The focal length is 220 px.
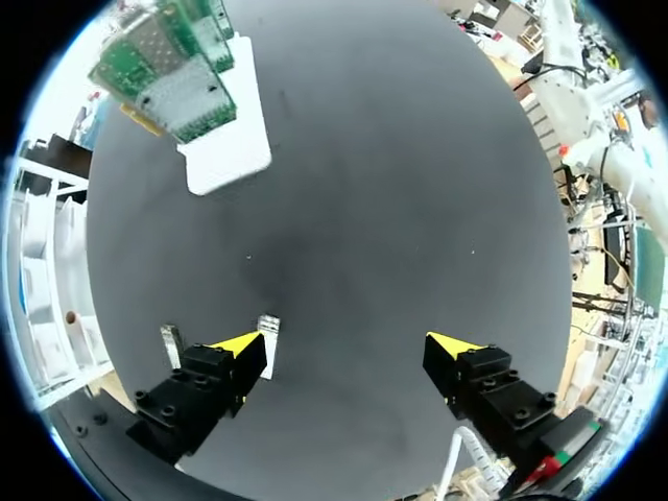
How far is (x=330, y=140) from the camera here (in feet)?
0.56

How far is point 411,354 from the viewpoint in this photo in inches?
6.75

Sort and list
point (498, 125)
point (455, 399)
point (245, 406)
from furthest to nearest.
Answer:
1. point (498, 125)
2. point (245, 406)
3. point (455, 399)

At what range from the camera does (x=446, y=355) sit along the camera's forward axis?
83mm

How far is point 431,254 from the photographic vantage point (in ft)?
0.57

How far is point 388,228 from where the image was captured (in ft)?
0.56

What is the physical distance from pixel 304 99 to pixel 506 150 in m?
0.23

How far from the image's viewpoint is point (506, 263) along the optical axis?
179 millimetres

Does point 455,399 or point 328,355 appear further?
point 328,355

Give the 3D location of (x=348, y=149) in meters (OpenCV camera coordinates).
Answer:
(0.003, -0.089, 0.171)

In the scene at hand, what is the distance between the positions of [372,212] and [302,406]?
184 mm

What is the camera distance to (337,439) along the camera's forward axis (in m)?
0.17

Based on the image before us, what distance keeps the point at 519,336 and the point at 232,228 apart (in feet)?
1.04

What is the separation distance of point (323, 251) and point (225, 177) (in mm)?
107

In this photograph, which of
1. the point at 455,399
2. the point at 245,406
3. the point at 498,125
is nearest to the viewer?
the point at 455,399

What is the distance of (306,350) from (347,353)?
0.03 m

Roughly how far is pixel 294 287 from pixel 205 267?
83 mm

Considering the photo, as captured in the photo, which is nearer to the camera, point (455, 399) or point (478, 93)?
point (455, 399)

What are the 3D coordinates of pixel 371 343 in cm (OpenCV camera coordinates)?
(2.2, 7.3, 16.9)

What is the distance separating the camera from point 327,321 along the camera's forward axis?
6.61 inches

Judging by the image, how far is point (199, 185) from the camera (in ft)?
0.52

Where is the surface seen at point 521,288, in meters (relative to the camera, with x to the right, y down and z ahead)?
(0.193, 0.036, 0.180)

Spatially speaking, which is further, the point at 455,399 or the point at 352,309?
the point at 352,309
